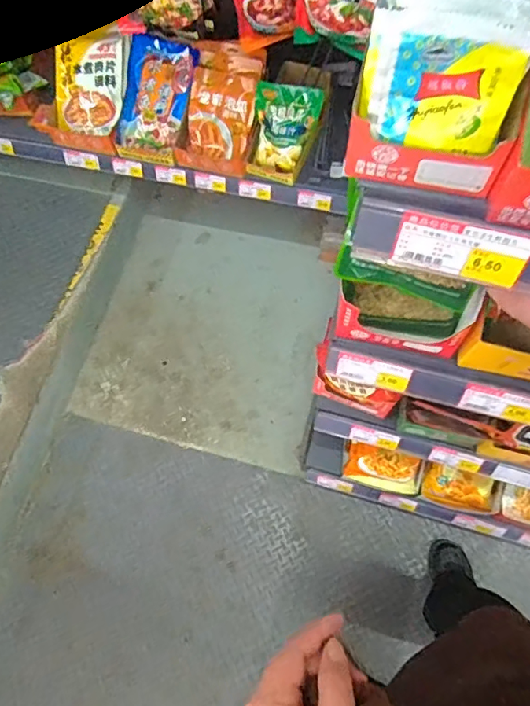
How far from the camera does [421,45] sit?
238mm

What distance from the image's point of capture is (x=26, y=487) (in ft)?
4.32

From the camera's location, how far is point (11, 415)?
125.5 cm

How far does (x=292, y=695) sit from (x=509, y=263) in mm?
284

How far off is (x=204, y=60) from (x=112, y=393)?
2.976ft

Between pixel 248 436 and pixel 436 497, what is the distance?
513 millimetres

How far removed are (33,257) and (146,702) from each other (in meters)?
1.27

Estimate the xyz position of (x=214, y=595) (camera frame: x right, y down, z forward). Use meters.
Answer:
(-0.128, 0.611, 1.258)

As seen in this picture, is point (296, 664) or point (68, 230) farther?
point (68, 230)

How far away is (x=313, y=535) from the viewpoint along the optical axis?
50.12 inches

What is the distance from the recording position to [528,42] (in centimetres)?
22.4

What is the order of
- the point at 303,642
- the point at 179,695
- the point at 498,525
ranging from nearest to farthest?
the point at 303,642 → the point at 498,525 → the point at 179,695

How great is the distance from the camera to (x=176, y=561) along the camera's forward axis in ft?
4.23

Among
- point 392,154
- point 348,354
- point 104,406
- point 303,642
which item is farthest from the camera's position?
point 104,406

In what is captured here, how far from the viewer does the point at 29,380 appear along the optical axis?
1274mm

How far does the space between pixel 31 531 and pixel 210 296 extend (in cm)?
83.0

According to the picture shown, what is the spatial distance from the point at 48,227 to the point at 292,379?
910 mm

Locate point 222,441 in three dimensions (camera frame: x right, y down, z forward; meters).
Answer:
(-0.117, 0.242, 1.367)

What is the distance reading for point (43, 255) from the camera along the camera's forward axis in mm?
1565

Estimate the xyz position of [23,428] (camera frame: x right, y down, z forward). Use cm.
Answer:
(-61.7, 19.2, 127.5)

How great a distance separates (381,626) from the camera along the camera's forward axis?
120.4 cm

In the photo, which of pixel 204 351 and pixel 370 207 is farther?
pixel 204 351

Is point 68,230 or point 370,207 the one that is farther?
point 68,230
